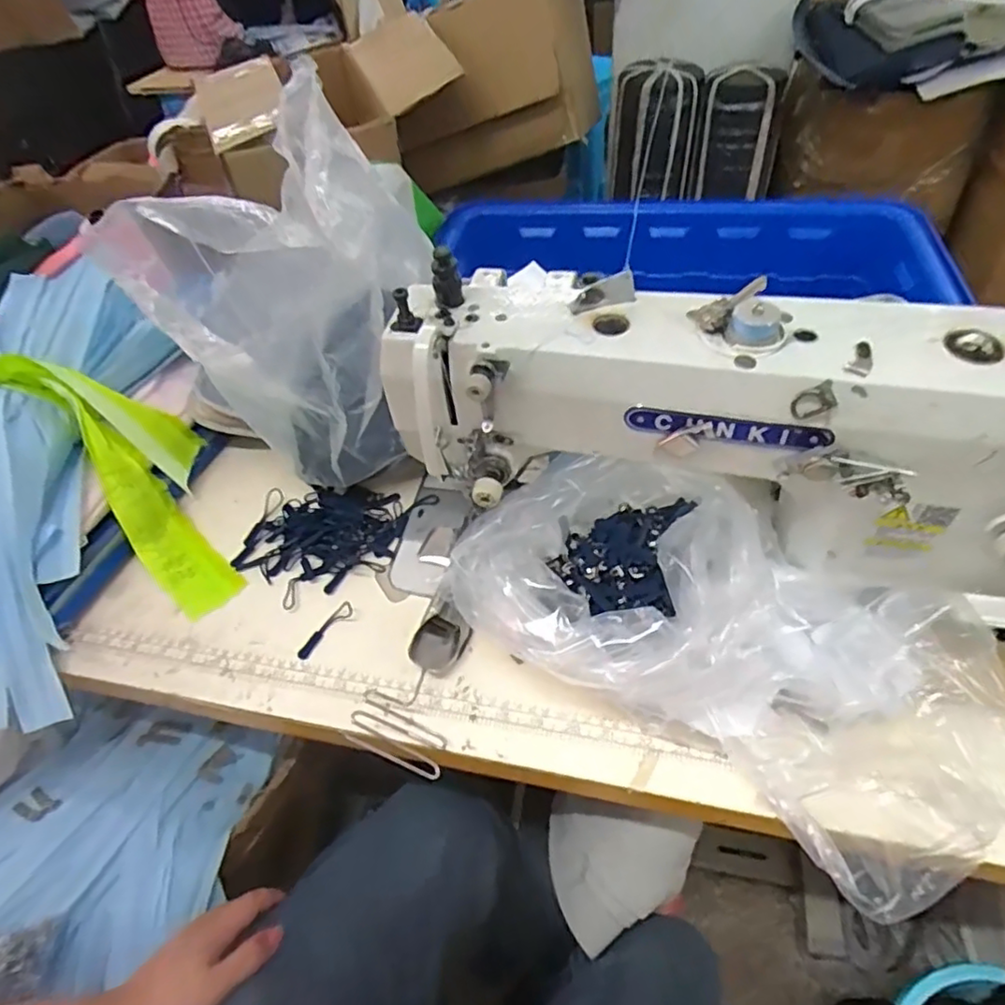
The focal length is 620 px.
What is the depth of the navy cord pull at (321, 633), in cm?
51.2
